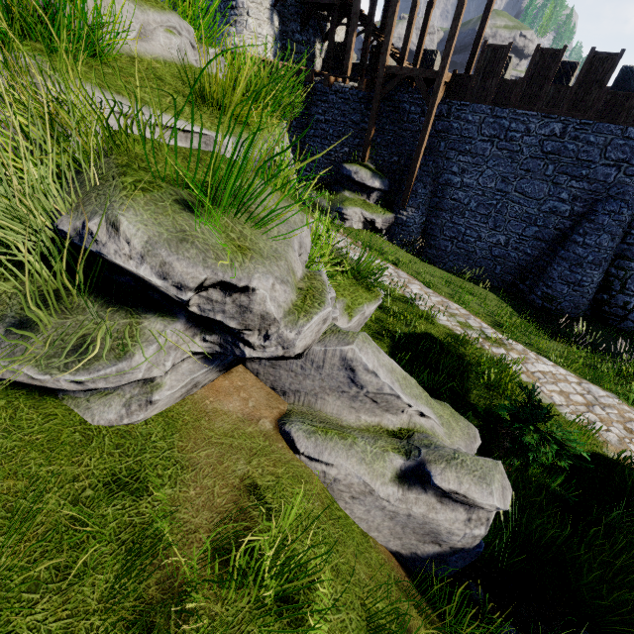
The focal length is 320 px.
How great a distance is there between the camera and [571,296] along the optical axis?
14344mm

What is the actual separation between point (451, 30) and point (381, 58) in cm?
319

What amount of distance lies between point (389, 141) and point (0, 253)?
19.1m

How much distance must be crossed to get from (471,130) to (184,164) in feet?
57.0

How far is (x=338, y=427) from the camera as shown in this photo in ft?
9.20

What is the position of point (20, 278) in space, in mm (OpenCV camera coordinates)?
(-1663, -214, 1776)

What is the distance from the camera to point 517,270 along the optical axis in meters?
16.6

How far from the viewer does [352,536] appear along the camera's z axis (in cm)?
252

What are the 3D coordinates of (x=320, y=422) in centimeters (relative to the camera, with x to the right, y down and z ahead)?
(3, 93, 281)

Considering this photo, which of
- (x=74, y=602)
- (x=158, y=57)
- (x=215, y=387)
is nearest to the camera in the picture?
(x=74, y=602)

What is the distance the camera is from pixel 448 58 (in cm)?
1380

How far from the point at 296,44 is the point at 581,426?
23.2 metres

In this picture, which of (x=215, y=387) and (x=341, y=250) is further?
(x=341, y=250)

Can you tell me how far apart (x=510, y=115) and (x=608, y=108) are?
11.2 ft

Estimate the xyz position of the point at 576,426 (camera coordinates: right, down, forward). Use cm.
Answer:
(524, 222, 642)

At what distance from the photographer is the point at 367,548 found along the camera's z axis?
2590 millimetres

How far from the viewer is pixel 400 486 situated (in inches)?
104

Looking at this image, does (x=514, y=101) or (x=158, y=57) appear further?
(x=514, y=101)

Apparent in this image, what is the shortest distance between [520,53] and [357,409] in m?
111

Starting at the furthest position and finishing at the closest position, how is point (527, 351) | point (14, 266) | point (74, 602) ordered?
point (527, 351) → point (14, 266) → point (74, 602)

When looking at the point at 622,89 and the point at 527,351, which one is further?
the point at 622,89

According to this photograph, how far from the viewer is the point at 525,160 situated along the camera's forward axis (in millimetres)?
14602

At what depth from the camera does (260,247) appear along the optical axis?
2078mm
